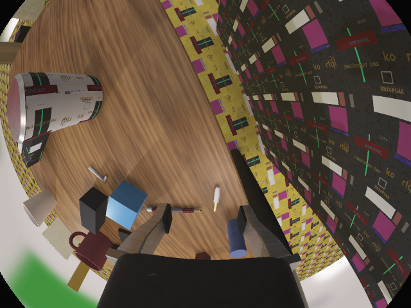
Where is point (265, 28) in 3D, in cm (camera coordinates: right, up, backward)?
(18.5, 38.8, -30.9)

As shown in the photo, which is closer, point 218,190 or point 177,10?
point 218,190

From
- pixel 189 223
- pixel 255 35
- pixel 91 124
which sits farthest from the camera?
pixel 255 35

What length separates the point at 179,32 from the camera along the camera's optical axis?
30.98 inches

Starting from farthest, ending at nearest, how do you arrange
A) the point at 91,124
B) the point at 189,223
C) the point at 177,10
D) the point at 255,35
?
the point at 177,10
the point at 255,35
the point at 189,223
the point at 91,124

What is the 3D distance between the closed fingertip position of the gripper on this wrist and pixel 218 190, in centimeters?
8.8

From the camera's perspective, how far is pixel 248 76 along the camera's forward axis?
70.8 cm

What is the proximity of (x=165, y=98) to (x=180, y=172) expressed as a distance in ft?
0.310

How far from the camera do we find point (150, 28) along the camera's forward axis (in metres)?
0.126

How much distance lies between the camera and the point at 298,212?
131.6 cm

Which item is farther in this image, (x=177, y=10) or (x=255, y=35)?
(x=177, y=10)

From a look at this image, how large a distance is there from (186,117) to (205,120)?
0.023m

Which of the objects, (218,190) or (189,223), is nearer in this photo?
(218,190)

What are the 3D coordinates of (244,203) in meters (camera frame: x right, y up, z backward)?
(0.058, -0.075, -0.208)

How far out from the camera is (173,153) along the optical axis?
182 millimetres

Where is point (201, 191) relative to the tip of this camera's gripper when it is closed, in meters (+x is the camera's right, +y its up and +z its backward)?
(-0.005, -0.007, -0.095)

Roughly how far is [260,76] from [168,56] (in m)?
0.556

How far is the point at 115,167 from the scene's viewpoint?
0.631 ft

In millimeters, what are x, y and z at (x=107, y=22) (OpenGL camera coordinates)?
(-141, 189, -115)

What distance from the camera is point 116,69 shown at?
144mm

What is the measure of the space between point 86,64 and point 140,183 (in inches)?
7.90

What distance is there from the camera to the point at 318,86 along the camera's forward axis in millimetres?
248

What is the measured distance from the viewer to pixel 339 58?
0.145 m

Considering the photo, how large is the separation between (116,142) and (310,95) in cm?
43.9

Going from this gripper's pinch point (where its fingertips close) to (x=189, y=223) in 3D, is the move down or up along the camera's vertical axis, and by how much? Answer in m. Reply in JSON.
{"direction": "down", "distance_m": 0.069}

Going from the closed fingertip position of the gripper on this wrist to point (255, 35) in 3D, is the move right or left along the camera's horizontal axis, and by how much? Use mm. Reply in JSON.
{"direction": "right", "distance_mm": 181}

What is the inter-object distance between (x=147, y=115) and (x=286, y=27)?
385 millimetres
